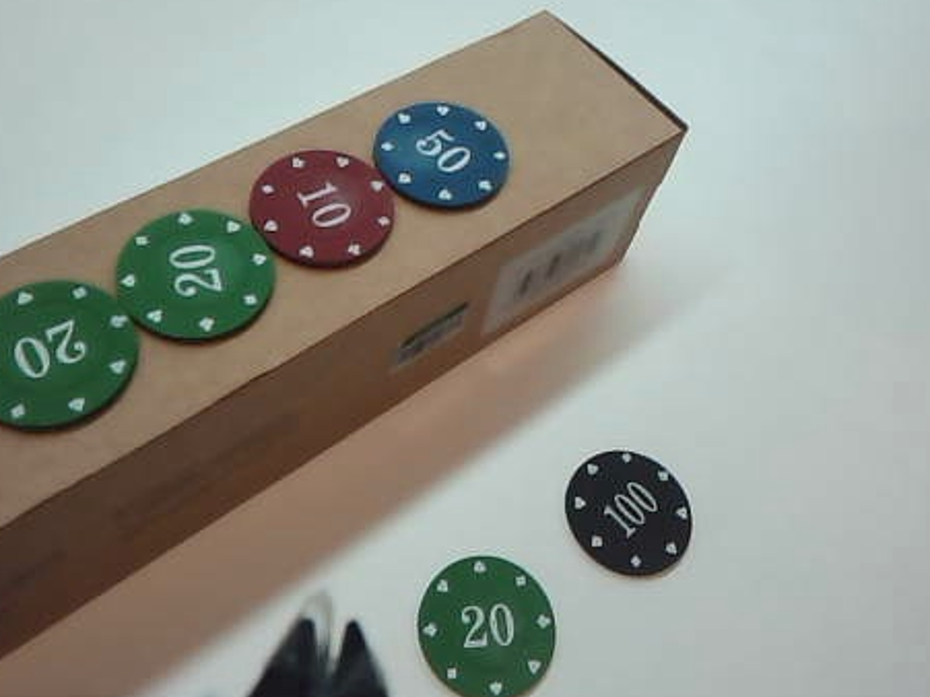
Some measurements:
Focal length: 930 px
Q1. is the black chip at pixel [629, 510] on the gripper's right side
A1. Yes.

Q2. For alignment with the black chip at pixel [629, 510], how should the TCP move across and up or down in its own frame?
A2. Shift 73 millimeters to the right and 120 millimeters down.

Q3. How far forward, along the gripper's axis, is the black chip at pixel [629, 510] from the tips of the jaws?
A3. 154 millimeters from the fingertips.

